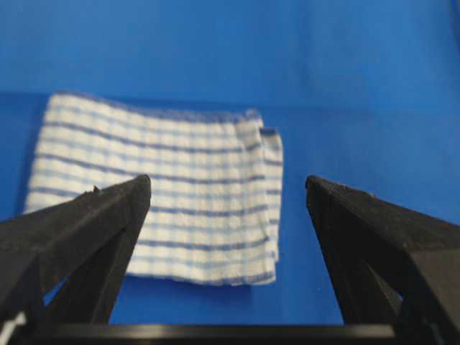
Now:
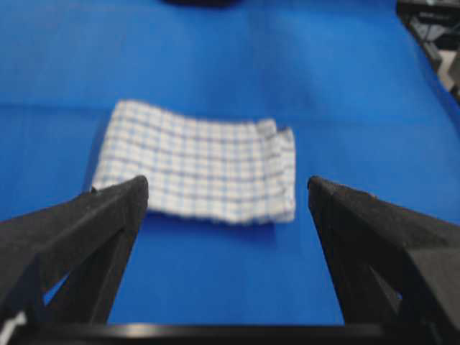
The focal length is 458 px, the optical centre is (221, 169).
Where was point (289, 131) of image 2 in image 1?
[276, 135]
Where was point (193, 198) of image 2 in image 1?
[151, 244]
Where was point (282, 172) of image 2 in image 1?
[264, 206]
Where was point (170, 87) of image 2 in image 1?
[127, 55]
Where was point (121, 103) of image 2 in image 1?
[56, 97]
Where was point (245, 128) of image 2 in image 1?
[221, 127]
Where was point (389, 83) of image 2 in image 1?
[407, 47]
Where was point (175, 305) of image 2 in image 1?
out of view
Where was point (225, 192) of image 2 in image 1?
[191, 236]
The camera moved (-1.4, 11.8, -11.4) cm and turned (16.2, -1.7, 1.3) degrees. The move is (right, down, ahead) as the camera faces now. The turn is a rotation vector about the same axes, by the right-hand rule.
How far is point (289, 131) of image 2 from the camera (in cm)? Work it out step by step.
In image 1: (276, 135)
Lens distortion: small
Without the rotation = (276, 135) rotated by (-16.2, 1.7, -1.3) degrees = (292, 265)
Disparity in y = 265 - 131 = 134 px
Pixels from centre = 265 - 169 = 96 px
Depth = (focal length * move down - pixels from centre * move ahead) / disparity = (458 * 11.8 - 96 * (-11.4)) / 134 = (5404.4 - (-1094.4)) / 134 = 6498.8 / 134 = 48.5 cm
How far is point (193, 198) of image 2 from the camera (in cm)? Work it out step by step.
In image 1: (151, 244)
Lens distortion: small
Without the rotation = (151, 244) rotated by (-16.2, 1.7, -1.3) degrees = (162, 388)
Disparity in y = 388 - 198 = 190 px
Pixels from centre = 388 - 169 = 219 px
Depth = (focal length * move down - pixels from centre * move ahead) / disparity = (458 * 11.8 - 219 * (-11.4)) / 190 = (5404.4 - (-2496.6)) / 190 = 7901 / 190 = 41.6 cm
